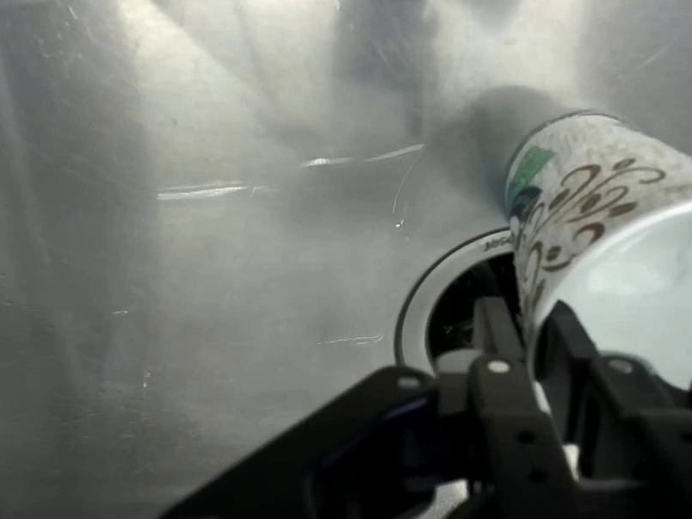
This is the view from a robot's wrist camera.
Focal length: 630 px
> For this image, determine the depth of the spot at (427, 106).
238 mm.
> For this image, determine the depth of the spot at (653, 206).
143 mm.
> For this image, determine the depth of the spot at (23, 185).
252 mm.
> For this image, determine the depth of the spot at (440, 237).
263 mm.
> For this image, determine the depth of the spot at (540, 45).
228 mm.
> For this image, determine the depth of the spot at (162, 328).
282 mm.
